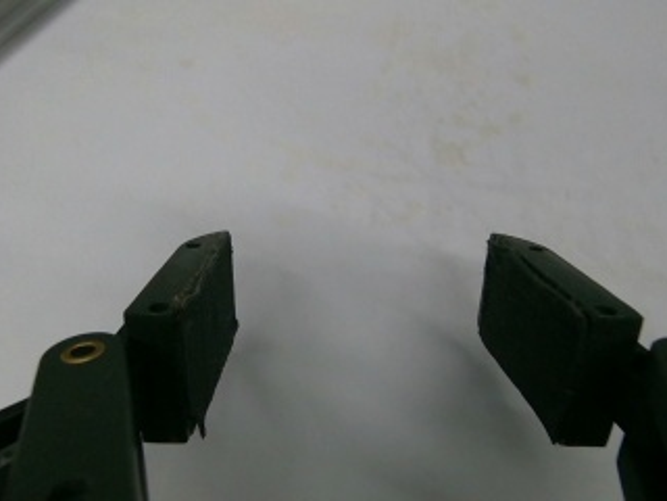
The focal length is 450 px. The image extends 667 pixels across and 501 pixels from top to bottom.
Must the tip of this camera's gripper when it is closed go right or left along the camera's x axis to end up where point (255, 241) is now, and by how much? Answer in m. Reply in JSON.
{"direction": "left", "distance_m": 0.028}

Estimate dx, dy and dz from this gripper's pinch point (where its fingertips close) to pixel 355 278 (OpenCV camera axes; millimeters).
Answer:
(0, 1, 11)

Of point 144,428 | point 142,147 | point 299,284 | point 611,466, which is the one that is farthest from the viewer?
point 142,147

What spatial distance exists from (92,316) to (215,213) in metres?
0.04

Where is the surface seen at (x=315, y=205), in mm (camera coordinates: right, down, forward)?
(-5, -13, 136)

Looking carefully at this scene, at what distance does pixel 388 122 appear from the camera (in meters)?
0.16

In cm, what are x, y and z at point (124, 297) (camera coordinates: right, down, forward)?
(-5.6, 1.3, 11.9)

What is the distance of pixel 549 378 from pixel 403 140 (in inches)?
3.81

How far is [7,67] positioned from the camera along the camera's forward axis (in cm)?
16.5

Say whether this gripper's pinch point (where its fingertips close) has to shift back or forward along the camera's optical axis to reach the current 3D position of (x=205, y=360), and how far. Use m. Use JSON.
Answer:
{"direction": "back", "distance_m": 0.036}

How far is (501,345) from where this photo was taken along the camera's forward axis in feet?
0.29

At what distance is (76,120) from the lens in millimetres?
152

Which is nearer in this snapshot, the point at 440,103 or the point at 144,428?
the point at 144,428

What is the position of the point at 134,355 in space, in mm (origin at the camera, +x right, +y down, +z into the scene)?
(-30, 16, 67)

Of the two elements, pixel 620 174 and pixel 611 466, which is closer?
pixel 611 466

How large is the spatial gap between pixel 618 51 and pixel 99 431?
218 millimetres

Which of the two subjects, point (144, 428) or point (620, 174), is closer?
point (144, 428)

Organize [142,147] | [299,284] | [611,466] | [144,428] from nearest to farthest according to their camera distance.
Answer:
1. [144,428]
2. [611,466]
3. [299,284]
4. [142,147]

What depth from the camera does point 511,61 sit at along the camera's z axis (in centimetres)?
17.7

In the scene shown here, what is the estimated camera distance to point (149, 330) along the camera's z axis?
0.215 feet

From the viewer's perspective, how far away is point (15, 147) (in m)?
0.14

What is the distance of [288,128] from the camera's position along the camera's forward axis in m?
0.15

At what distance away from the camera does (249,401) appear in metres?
0.11

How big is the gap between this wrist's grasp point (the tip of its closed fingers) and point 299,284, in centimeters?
1.8

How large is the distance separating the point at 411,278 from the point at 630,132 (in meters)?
0.10

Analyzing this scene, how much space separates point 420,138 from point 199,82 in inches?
3.25

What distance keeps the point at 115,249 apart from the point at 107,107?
0.199 ft
